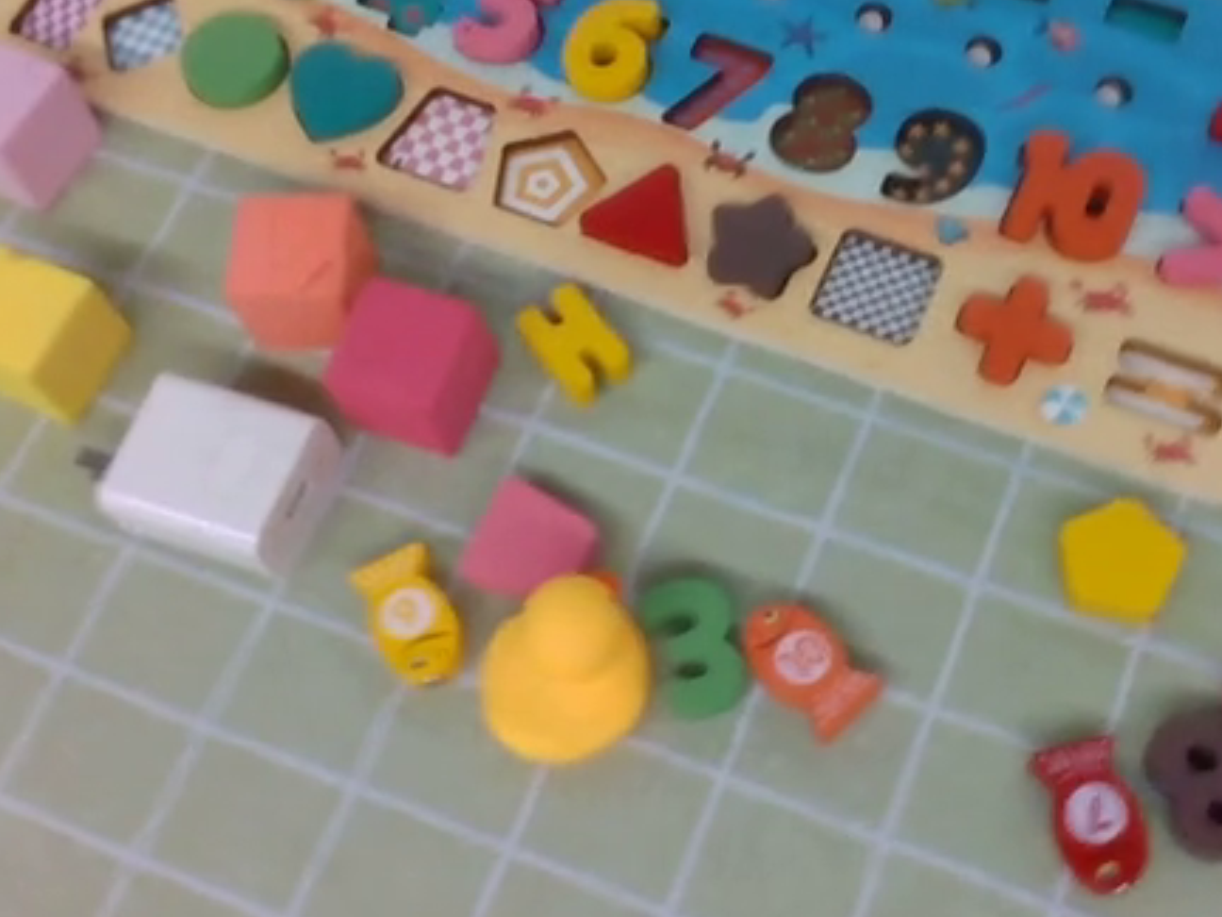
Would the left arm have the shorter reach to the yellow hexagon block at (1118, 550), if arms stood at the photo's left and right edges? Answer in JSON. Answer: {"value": "no"}
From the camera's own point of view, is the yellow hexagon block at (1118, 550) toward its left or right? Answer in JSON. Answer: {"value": "right"}
